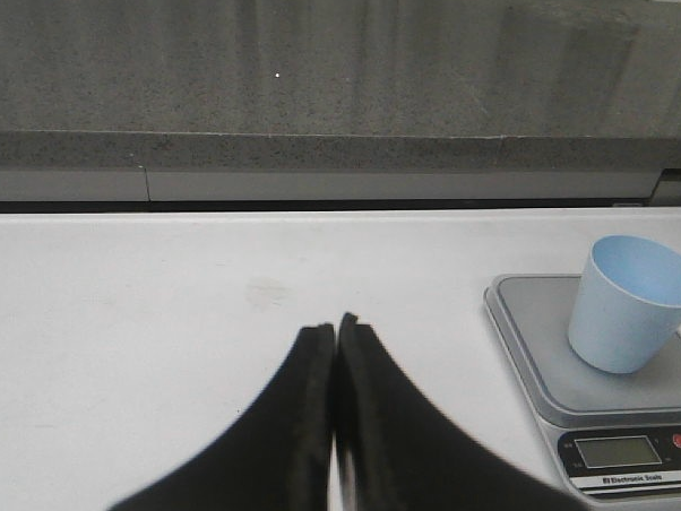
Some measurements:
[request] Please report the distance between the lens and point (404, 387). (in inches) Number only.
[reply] 3.6
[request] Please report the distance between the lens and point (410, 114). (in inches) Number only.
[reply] 23.8
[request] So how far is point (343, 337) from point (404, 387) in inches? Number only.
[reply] 1.0
